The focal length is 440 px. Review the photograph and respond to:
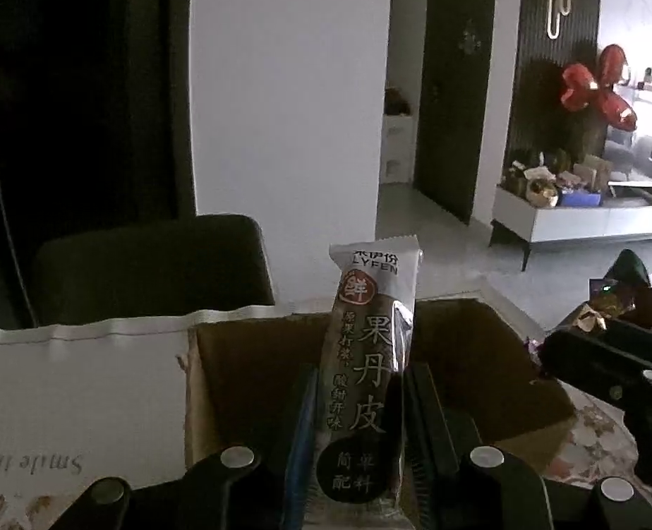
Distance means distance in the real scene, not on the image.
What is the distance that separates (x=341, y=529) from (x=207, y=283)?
1.794 feet

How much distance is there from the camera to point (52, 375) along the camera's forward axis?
1.471 ft

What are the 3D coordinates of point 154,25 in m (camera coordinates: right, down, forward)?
(-0.528, -0.710, 1.087)

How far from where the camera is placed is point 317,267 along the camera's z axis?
4.883ft

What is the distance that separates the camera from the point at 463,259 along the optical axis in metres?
2.380

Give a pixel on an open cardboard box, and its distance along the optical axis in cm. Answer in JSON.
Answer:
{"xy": [238, 387], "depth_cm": 32.9}

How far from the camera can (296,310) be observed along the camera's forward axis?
59.7 cm

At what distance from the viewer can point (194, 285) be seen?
0.606m

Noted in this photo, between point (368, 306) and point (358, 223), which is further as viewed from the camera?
point (358, 223)

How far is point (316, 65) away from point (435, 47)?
226.4cm

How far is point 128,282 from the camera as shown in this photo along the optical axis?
1.902 ft

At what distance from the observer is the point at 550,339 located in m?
0.138

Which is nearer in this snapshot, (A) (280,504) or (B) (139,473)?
(A) (280,504)

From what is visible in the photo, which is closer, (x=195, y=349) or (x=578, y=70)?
(x=195, y=349)

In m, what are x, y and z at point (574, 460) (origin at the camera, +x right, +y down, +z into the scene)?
(0.242, 0.195, 0.347)

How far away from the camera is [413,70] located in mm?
3289

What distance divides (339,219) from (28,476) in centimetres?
121.6

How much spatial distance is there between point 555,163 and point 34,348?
2609 millimetres
